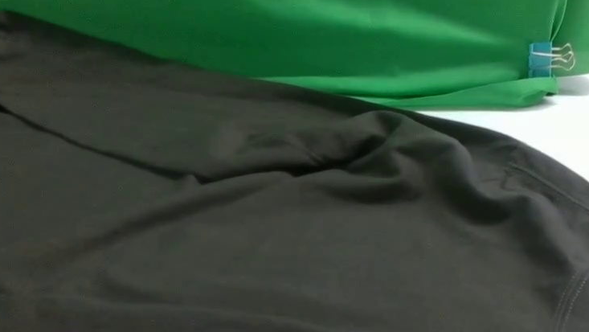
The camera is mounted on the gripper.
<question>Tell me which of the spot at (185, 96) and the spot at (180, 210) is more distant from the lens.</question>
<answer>the spot at (185, 96)</answer>
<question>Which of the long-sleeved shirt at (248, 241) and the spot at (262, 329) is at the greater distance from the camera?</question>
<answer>the long-sleeved shirt at (248, 241)</answer>
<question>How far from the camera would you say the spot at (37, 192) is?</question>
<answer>approximately 53.8 centimeters</answer>
